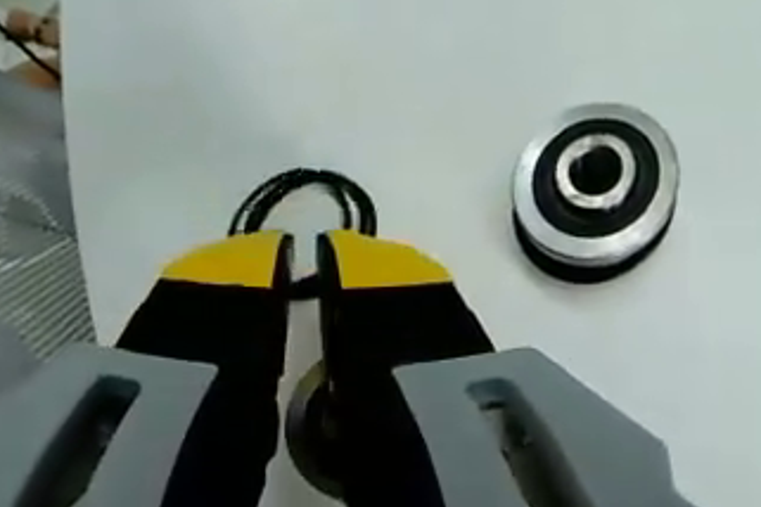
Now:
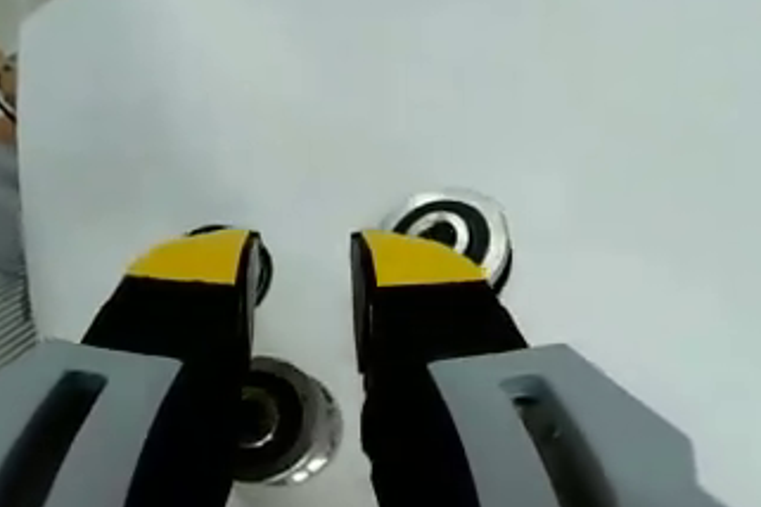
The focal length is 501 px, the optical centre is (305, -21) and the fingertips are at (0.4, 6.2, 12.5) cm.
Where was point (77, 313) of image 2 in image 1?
[119, 307]
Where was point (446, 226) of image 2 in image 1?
[606, 152]
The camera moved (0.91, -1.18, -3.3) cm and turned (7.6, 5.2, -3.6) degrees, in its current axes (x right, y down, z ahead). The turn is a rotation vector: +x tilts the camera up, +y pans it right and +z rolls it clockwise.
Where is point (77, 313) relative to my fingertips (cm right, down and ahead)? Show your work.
Match in image 1: (119, 307)
Lens distortion: too large to triangulate
Estimated depth ~ 16.3 cm
Right of the camera ~ -9.8 cm
Down from the camera ~ 14.3 cm
Offset = (right, down, depth) - fingertips = (-9.8, 14.3, 16.3) - (0.4, 6.2, 12.5) = (-10.2, 8.1, 3.8) cm
Between the fingers? no
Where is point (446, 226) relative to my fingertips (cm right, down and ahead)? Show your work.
Match in image 1: (606, 152)
Lens distortion: too large to triangulate
Estimated depth ~ 13.2 cm
Right of the camera ~ 4.2 cm
Down from the camera ~ 7.3 cm
Offset = (right, down, depth) - fingertips = (4.2, 7.3, 13.2) - (0.4, 6.2, 12.5) = (3.8, 1.1, 0.7) cm
Between the fingers? maybe
